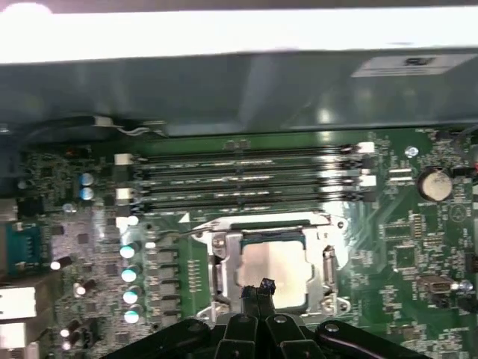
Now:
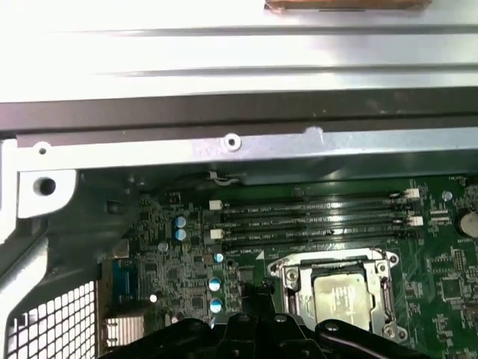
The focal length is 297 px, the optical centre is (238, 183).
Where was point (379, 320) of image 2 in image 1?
[317, 292]
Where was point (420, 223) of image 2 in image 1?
[375, 183]
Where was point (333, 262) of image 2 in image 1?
[269, 228]
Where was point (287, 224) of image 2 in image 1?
[217, 182]
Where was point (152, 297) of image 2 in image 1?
[54, 263]
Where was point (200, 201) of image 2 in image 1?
[113, 155]
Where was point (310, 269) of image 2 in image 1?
[240, 235]
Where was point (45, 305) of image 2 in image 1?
out of view
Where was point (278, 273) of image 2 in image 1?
[205, 239]
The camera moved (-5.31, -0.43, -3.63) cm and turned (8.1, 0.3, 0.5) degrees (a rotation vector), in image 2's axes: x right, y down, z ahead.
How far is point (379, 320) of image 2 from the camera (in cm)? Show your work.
In image 1: (317, 292)
Lens distortion: small
With the camera's turn undone = (317, 292) rotated by (-8.1, -0.3, -0.5) degrees = (322, 342)
Disparity in x = 322 - 379 = -57 px
Pixels from centre = 322 - 238 = 84 px
Depth = (focal length * move right - pixels from centre * move ahead) / disparity = (297 * (-5.31) - 84 * (-3.63)) / (-57) = (-1577.07 - (-304.92)) / (-57) = -1272.15 / (-57) = 22.3 cm
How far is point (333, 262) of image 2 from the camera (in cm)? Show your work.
In image 1: (269, 228)
Lens distortion: small
With the camera's turn undone = (269, 228) rotated by (-8.1, -0.3, -0.5) degrees = (269, 272)
Disparity in x = 269 - 333 = -64 px
Pixels from centre = 269 - 238 = 31 px
Depth = (focal length * move right - pixels from centre * move ahead) / disparity = (297 * (-5.31) - 31 * (-3.63)) / (-64) = (-1577.07 - (-112.53)) / (-64) = -1464.54 / (-64) = 22.9 cm
